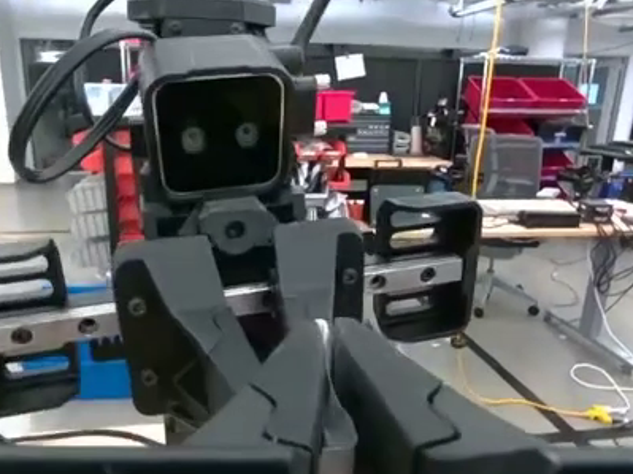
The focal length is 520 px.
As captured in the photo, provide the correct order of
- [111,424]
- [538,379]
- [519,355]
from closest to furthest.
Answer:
1. [111,424]
2. [538,379]
3. [519,355]

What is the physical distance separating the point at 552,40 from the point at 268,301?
269.92 inches

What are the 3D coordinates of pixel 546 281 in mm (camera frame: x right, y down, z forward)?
(1795, 353, 4166)

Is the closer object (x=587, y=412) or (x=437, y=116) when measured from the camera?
(x=587, y=412)

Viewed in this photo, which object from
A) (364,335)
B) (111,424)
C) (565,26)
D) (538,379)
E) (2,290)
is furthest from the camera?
(565,26)

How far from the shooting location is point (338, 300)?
0.557 feet

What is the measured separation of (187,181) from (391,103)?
5.839 meters

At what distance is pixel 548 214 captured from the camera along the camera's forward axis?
2633mm

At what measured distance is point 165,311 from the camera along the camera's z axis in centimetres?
14.3

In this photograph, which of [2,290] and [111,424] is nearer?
[2,290]

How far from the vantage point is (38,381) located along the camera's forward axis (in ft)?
0.562

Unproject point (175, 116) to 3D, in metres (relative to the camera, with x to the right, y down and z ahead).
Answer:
(-0.048, -0.041, 0.171)

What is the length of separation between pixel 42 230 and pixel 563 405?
161.28 inches

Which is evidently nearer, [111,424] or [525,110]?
[111,424]

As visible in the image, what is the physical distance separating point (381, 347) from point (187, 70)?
0.117 meters

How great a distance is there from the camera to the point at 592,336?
3.130 m

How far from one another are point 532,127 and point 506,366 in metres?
3.637

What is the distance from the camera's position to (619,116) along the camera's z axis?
600.4 centimetres

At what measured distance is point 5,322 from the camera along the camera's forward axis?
0.157 metres

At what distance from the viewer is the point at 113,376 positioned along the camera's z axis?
2199 millimetres

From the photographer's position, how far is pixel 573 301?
12.416ft

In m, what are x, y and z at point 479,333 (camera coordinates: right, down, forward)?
(1.011, 0.607, 3.269)

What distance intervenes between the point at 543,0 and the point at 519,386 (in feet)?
16.262
